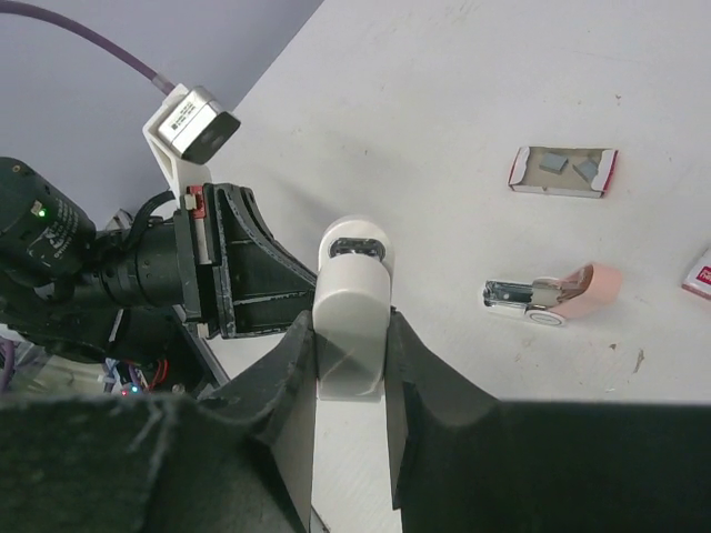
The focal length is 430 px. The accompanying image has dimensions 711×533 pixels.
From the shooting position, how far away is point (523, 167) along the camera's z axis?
0.36 m

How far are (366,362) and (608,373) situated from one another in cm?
21.9

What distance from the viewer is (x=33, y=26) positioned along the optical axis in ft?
1.76

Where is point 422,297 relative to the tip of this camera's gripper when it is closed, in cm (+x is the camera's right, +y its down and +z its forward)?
(5.6, 0.5, 21.5)

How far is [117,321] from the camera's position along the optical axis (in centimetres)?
42.8

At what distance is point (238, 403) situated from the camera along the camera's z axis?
72 mm

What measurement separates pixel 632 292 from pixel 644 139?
125 millimetres

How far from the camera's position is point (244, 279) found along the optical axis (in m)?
0.27

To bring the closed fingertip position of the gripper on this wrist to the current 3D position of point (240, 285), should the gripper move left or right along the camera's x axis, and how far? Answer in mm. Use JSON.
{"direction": "left", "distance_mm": 72}

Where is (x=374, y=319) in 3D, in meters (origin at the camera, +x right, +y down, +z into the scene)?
(0.005, 0.014, 0.120)

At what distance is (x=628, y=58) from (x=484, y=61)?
13.1 centimetres

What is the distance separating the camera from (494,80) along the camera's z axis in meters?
0.42

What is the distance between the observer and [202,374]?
0.45 meters

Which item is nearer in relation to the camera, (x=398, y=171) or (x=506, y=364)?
(x=506, y=364)

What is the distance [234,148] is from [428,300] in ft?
1.29

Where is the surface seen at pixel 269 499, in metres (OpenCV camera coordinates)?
(-0.013, 0.035, 0.065)

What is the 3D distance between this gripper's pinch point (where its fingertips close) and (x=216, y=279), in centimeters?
14.8

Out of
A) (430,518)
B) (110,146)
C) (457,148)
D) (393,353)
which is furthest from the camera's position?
(110,146)

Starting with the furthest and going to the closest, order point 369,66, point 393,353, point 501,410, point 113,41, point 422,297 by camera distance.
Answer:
point 113,41, point 369,66, point 422,297, point 393,353, point 501,410

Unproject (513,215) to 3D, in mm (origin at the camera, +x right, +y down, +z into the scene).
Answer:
(128, -44, 353)

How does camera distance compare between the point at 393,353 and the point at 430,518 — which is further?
the point at 393,353

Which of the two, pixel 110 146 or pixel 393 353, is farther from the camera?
pixel 110 146

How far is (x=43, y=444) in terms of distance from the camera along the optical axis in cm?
3.1

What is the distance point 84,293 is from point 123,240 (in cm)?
4.4

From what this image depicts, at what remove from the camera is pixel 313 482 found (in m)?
0.34

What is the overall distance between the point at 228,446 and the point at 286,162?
0.52 metres

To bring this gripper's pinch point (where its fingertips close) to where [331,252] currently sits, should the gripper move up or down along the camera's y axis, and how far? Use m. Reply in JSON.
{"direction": "up", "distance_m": 0.023}
